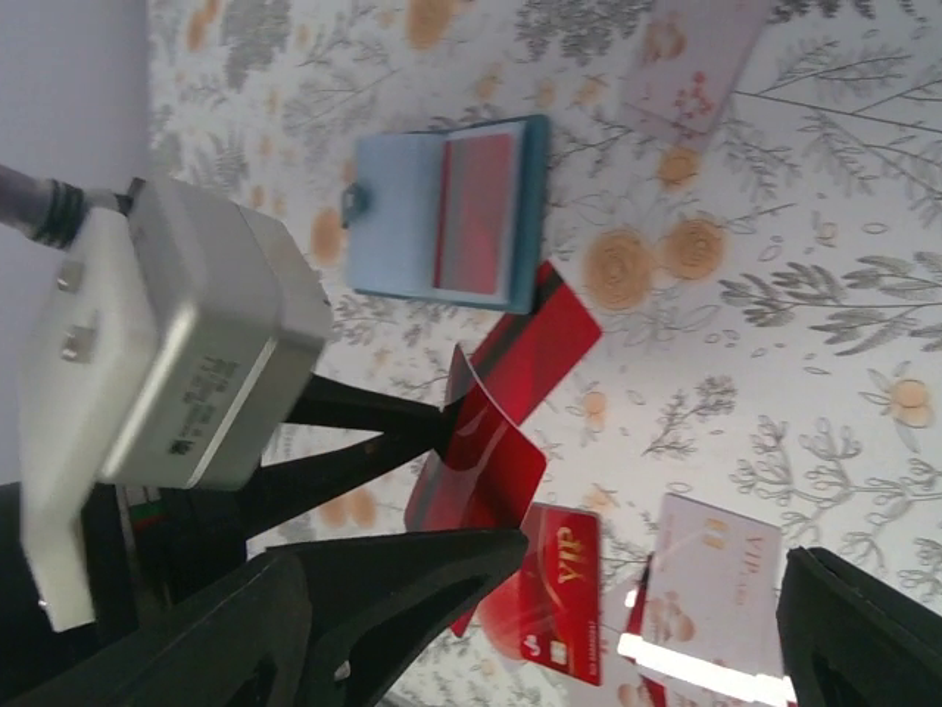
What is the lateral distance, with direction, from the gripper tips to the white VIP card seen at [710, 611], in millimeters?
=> 69 millimeters right
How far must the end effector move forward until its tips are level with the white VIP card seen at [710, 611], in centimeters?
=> roughly 13.0 centimeters
